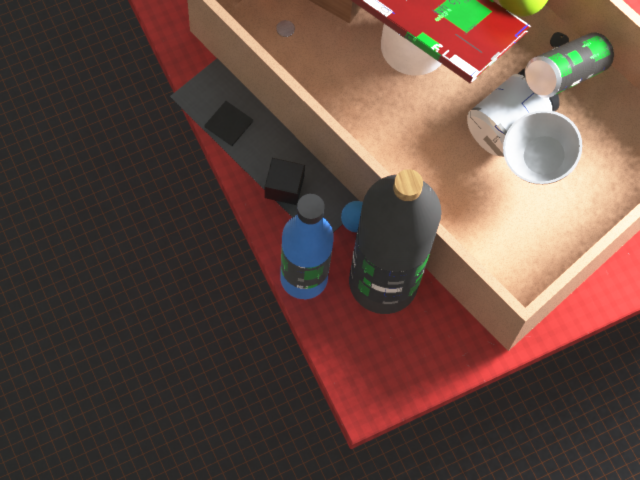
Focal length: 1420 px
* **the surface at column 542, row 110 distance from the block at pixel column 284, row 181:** 0.33m
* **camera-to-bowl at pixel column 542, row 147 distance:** 1.80m
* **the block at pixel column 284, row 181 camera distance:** 1.78m
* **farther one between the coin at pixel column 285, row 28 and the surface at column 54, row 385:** the surface at column 54, row 385
